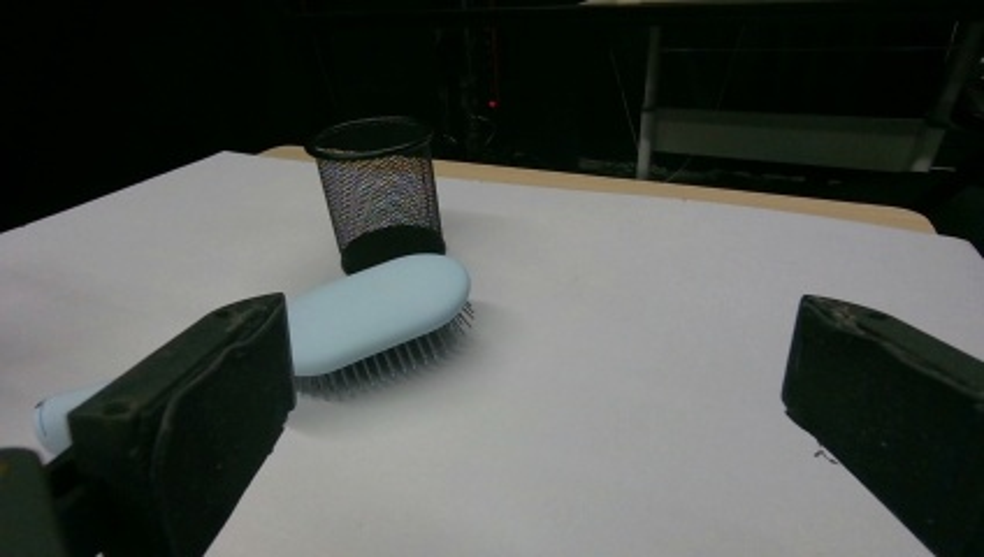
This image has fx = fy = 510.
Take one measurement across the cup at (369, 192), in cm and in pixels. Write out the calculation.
Actual size ~ 7.3 cm
Opposite edges: (327, 202), (431, 180)
Size in the image = sqrt((431 - 327)**2 + (202 - 180)**2) = 106 px
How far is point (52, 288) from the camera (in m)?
0.40
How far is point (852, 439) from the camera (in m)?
0.07
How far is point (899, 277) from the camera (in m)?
0.33
